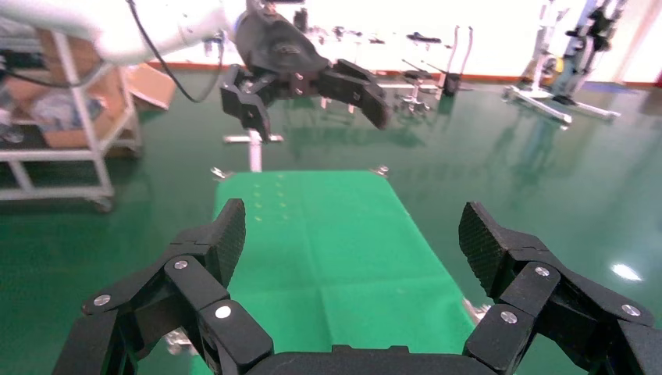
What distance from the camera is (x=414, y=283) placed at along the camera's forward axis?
29.54 inches

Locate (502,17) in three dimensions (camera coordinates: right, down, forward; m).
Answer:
(1.593, -1.637, 3.180)

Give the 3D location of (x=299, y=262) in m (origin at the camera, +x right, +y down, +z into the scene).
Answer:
(-0.080, 0.167, 0.806)

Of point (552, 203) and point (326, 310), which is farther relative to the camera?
point (552, 203)

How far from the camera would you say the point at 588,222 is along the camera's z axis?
164.6cm

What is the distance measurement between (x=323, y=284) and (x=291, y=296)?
7.4cm

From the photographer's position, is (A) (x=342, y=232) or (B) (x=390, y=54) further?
(B) (x=390, y=54)

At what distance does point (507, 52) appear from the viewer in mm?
3397

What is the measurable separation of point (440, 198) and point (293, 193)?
39.91 inches

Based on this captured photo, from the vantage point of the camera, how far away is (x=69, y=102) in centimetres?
135.8

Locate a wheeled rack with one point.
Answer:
[64,155]

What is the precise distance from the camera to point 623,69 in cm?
386.6

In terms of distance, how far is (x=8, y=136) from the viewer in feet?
4.777

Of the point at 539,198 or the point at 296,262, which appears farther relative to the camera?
the point at 539,198

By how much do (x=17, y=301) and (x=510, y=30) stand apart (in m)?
3.976

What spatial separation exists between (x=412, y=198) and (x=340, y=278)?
1093mm

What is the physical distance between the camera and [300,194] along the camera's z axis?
102.3 cm

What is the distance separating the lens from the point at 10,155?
139.1 centimetres
